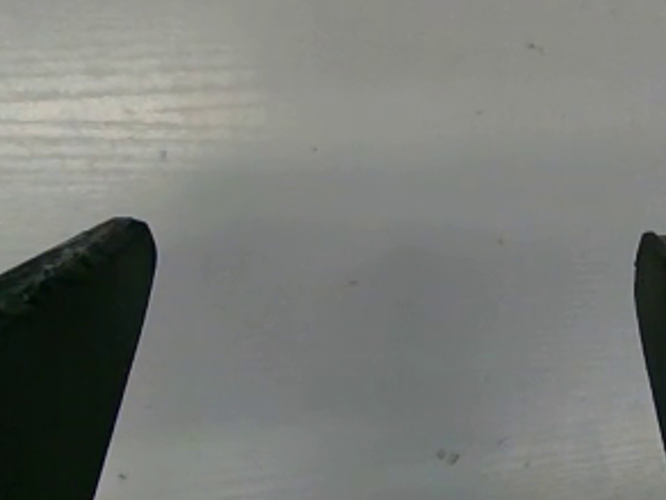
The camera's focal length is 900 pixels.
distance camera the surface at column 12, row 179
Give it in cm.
31.4 centimetres
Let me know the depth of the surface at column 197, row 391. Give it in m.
0.330 metres
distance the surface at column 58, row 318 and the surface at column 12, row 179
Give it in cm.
20.9 centimetres
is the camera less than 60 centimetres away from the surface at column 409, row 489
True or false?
True
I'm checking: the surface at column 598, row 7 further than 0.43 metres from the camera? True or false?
False
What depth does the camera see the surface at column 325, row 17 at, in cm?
32.4 centimetres
